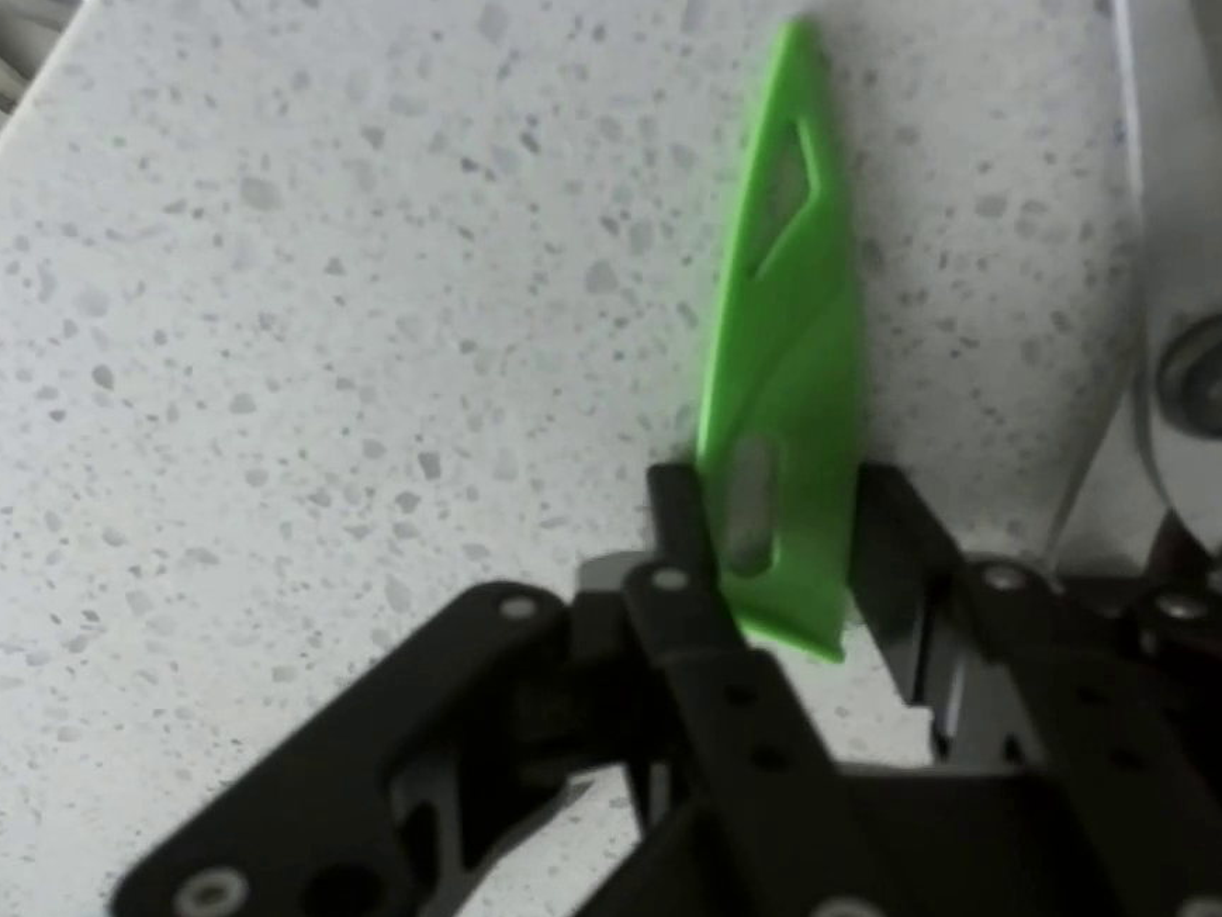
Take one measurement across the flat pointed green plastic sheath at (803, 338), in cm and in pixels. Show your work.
Physical size ≈ 2.4 cm
Endpoints: (711, 332), (865, 343)
Apparent size = √((865 - 711)² + (343 - 332)²) = 154 px
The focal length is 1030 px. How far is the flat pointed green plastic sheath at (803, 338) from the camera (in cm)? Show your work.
Distance = focal length · physical size / apparent size = 1030 · 2.4 / 154 = 16.1 cm
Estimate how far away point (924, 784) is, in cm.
9.5
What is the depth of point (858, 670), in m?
0.189
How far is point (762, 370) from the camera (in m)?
0.154
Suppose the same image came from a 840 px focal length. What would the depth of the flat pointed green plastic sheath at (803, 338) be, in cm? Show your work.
Distance = focal length · physical size / apparent size = 840 · 2.4 / 154 = 13.1 cm
